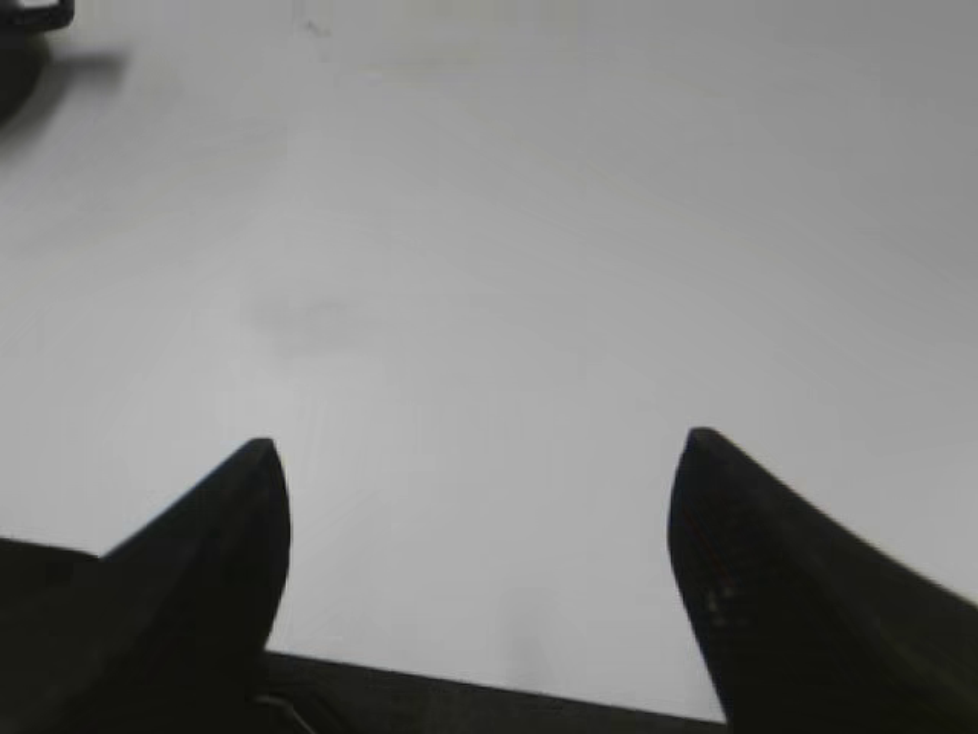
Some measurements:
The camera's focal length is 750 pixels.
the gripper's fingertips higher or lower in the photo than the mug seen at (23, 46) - Lower.
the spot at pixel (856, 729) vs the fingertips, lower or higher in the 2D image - Lower.
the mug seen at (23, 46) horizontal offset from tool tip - Left: 21.0 cm.
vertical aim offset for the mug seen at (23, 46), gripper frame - Up: 5.2 cm.
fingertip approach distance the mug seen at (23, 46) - 28.3 cm.
